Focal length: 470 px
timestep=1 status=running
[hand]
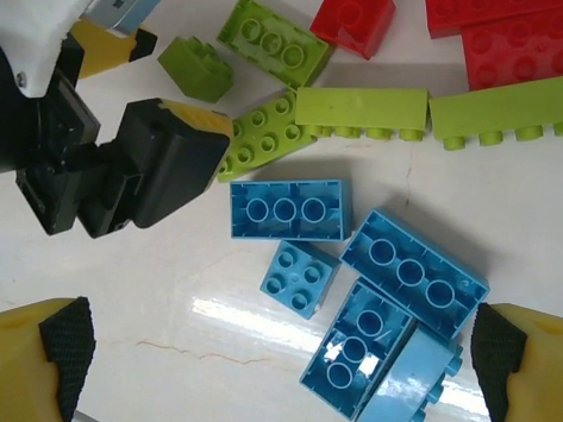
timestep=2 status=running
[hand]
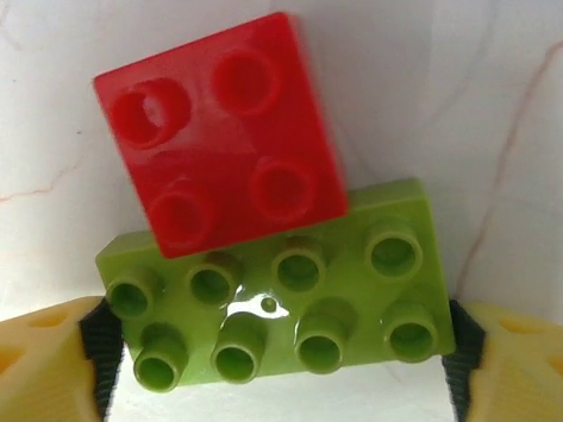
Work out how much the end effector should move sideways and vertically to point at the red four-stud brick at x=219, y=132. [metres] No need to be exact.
left 0.01 m, up 0.04 m
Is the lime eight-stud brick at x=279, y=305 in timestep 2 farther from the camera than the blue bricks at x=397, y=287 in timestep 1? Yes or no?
no
